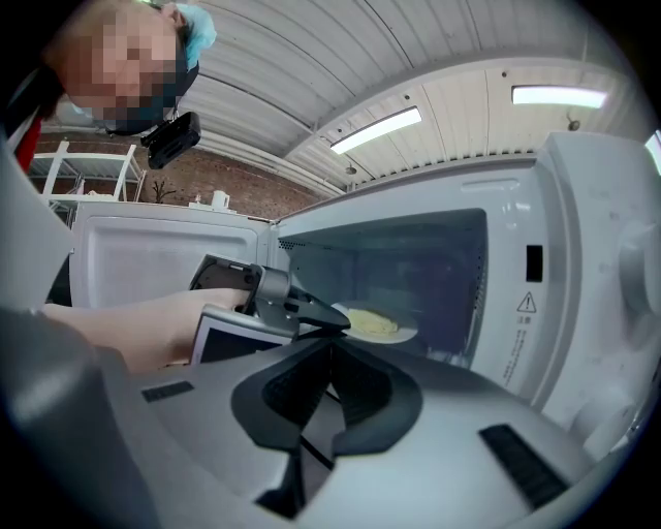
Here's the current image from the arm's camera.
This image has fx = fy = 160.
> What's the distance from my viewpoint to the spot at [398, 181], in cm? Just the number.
10.4
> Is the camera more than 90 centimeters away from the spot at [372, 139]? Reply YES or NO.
YES
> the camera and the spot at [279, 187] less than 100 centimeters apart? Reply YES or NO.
NO
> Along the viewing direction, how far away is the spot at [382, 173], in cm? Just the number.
262.3
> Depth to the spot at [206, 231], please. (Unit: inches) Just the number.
7.0
